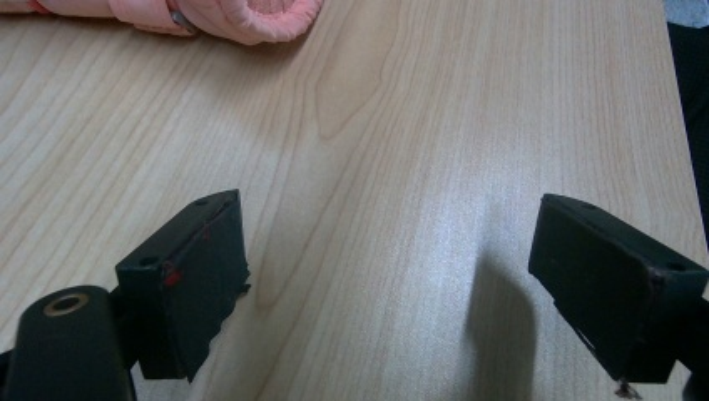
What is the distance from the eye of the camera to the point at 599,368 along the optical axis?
0.304ft

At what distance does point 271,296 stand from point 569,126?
118 millimetres

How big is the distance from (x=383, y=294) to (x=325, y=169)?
44mm

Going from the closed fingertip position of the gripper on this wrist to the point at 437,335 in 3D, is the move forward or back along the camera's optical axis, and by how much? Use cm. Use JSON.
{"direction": "back", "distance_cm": 1.8}

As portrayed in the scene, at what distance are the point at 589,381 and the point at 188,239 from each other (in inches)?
4.00

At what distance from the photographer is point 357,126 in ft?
0.41

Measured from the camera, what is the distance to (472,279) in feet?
0.34

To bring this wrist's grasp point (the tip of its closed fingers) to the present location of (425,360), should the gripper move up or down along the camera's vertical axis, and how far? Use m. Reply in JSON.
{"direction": "down", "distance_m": 0.034}

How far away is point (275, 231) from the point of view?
0.11 metres

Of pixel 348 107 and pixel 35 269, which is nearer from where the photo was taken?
pixel 35 269

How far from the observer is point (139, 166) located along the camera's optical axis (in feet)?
0.38

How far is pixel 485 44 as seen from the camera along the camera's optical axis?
0.486 feet

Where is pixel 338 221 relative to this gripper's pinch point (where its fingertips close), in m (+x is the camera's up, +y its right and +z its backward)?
(0.000, -0.015, 0.003)

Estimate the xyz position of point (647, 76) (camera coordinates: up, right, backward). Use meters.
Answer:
(0.050, 0.118, -0.143)

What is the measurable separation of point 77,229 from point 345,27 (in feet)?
0.39

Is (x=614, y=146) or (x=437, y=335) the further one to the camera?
(x=614, y=146)

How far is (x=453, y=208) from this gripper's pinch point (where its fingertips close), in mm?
21

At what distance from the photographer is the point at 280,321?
9.5cm

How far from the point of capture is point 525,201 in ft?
0.38

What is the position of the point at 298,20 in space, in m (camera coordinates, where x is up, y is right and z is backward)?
(0.067, -0.020, -0.136)

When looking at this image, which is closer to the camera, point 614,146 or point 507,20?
point 614,146

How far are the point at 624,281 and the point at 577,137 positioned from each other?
0.08 meters

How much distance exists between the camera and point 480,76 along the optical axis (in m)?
0.14

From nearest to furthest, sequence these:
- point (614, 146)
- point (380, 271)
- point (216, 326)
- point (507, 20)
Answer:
point (216, 326) < point (380, 271) < point (614, 146) < point (507, 20)

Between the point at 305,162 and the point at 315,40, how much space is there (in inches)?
2.31

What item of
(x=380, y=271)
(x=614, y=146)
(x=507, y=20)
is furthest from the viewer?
(x=507, y=20)

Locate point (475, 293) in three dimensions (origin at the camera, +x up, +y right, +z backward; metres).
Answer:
(-0.026, 0.034, -0.100)
